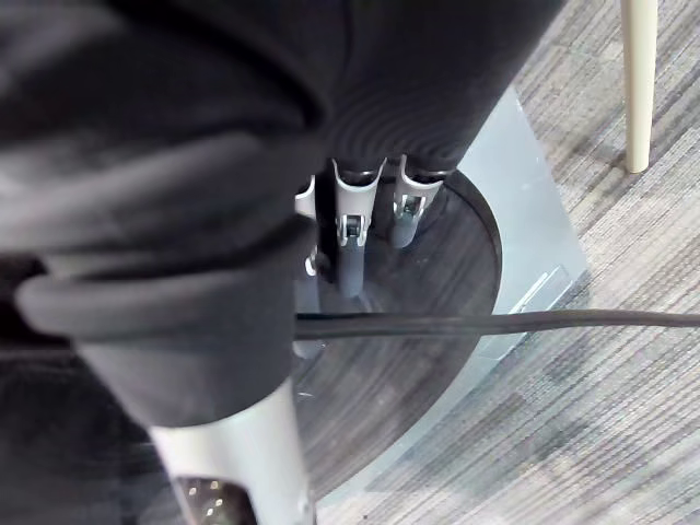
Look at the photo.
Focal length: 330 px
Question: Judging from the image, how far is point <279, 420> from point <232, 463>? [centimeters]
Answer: 1.1

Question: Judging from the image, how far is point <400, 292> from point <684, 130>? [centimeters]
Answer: 51.2

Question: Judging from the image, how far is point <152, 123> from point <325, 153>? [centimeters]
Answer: 3.3

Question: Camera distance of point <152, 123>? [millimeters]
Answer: 38

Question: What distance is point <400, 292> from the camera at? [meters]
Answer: 0.184

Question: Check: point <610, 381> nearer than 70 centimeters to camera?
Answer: Yes

